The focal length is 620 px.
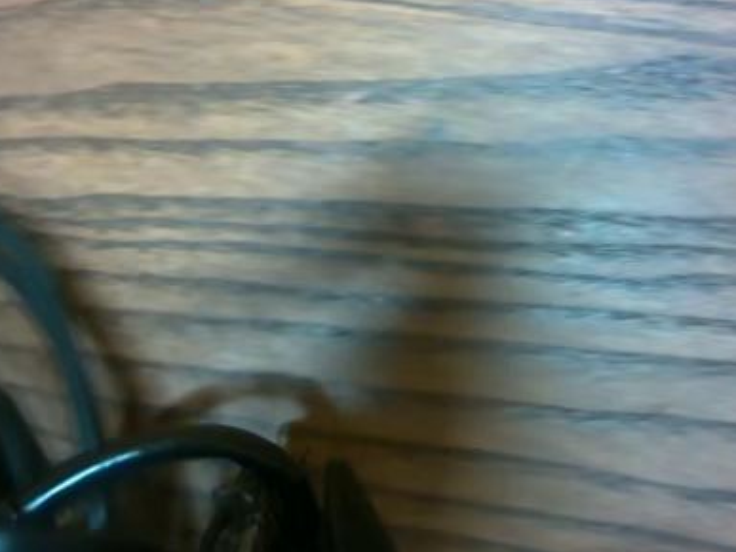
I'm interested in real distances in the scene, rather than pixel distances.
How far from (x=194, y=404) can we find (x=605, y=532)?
0.228 feet

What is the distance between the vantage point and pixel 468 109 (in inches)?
4.06

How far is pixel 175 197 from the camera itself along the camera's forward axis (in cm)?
10.8

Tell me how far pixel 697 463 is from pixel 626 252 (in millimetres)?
34

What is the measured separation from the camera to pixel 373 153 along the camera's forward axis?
0.343ft

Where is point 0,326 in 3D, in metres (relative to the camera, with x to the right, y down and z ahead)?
(-0.069, 0.010, 0.111)

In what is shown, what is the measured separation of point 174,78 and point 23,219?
1.54 inches

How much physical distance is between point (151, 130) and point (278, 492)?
0.068 meters

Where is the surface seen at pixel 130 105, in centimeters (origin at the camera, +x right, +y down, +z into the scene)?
(-4.4, -3.1, 10.9)

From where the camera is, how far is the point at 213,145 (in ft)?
0.352

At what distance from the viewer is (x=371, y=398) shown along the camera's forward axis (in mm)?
103

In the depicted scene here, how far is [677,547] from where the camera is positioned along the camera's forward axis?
0.098 meters

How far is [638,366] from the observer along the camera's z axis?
99mm

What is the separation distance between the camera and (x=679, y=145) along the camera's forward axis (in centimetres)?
10.0

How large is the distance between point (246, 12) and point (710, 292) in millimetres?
90

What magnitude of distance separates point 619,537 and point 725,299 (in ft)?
0.131

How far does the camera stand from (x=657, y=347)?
99 mm

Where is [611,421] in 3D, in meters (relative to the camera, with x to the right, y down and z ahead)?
(0.037, 0.023, 0.099)
